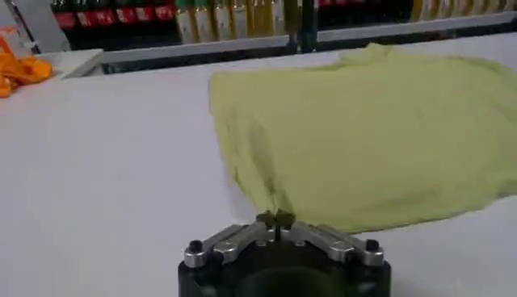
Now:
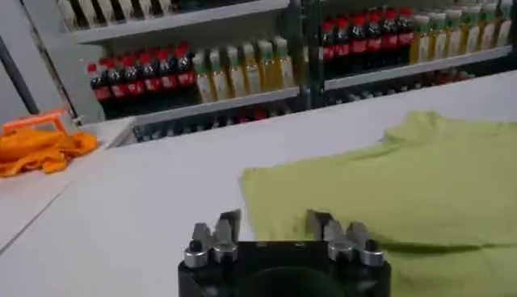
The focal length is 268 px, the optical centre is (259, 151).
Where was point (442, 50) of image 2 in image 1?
[446, 9]
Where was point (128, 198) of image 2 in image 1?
[76, 130]
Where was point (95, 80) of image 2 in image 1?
[57, 3]
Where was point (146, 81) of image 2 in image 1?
[118, 10]
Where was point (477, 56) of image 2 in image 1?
[481, 20]
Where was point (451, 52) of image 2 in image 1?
[455, 12]
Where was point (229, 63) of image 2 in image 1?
[215, 0]
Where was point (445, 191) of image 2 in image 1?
[431, 145]
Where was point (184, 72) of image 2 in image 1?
[162, 4]
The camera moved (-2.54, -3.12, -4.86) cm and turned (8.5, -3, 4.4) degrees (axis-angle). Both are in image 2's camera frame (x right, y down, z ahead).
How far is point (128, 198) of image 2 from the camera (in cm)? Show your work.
In image 1: (76, 130)
Lens distortion: small
Without the rotation = (76, 130) rotated by (-8.5, 3, -4.4) degrees = (96, 183)
Parallax in x = 96 − 128 = -32 px
Pixels from centre = 96 − 259 = -163 px
Depth = (focal length × move right − pixels from centre × move ahead) ÷ parallax = (268 × (-2.54) − (-163) × (-4.86)) ÷ (-32) = (-680.72 − 792.18) ÷ (-32) = -1472.9 ÷ (-32) = 46.0 cm
